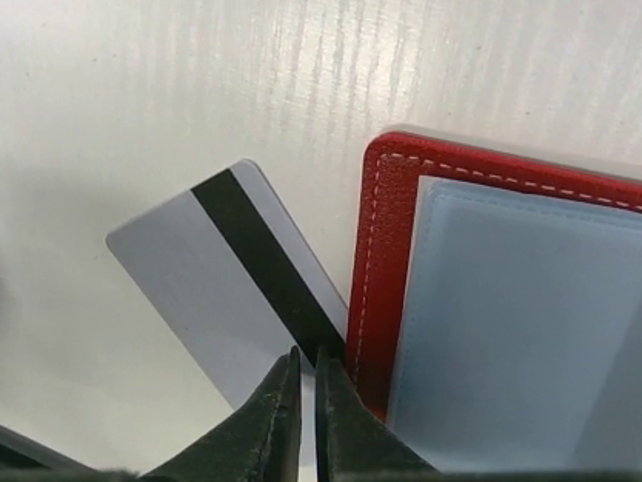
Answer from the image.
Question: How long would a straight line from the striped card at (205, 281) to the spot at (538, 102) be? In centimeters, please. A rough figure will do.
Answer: Roughly 9 cm

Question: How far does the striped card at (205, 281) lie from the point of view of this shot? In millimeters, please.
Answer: Roughly 152 mm

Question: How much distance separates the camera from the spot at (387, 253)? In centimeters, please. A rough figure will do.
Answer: Roughly 12 cm

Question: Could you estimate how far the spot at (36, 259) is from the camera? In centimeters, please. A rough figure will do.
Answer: Roughly 17 cm

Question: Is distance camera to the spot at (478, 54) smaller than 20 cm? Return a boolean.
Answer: True

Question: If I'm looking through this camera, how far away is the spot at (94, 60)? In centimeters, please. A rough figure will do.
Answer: Roughly 13 cm

